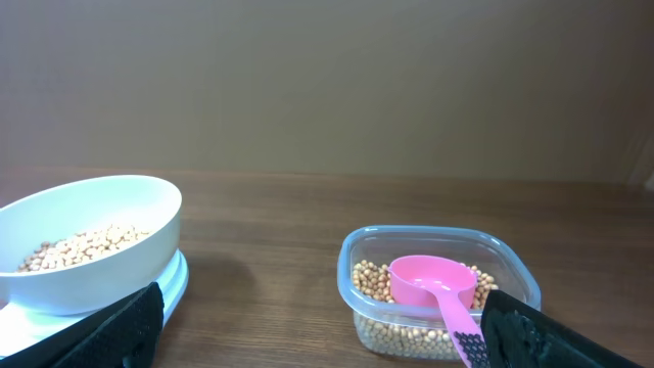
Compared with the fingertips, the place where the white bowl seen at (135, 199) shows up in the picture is higher.
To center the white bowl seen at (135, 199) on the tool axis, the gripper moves 8.6 inches to the left and 4.1 inches down.
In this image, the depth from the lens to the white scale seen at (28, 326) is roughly 10.7 inches.
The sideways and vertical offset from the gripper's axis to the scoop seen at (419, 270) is 3.6 inches to the right and 5.4 inches down.
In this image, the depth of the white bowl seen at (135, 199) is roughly 14.9 inches.
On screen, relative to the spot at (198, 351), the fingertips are higher.
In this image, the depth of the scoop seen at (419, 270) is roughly 12.6 inches.
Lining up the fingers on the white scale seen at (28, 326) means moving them 9.7 inches to the left and 5.9 inches down.
